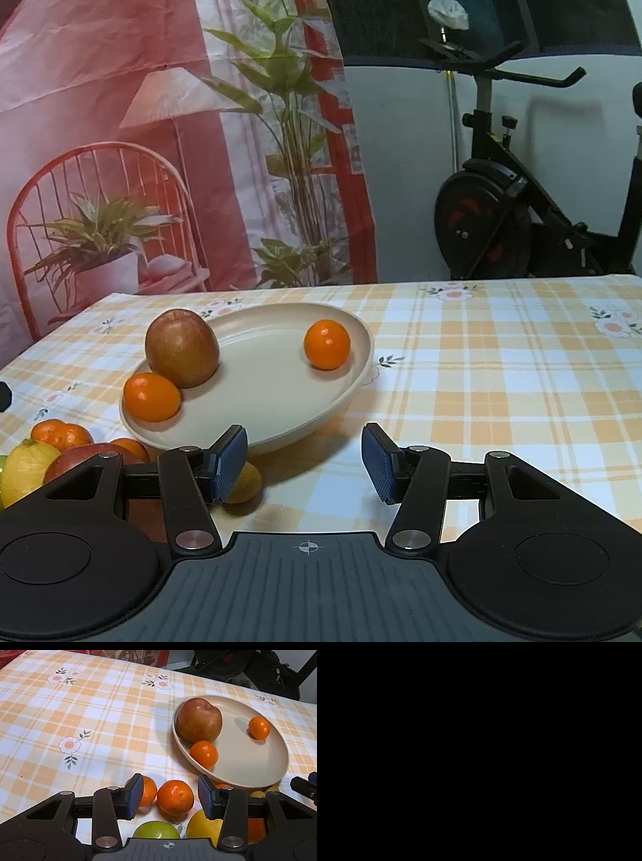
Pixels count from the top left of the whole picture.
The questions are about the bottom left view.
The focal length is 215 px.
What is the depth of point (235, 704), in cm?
38.7
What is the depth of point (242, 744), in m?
0.34
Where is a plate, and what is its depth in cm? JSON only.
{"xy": [266, 763], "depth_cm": 31.2}
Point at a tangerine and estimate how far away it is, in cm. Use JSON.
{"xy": [175, 797], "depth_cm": 21.0}
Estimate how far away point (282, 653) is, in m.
1.29
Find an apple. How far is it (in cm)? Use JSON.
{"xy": [199, 720], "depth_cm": 27.9}
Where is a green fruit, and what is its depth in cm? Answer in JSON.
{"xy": [156, 830], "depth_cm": 16.8}
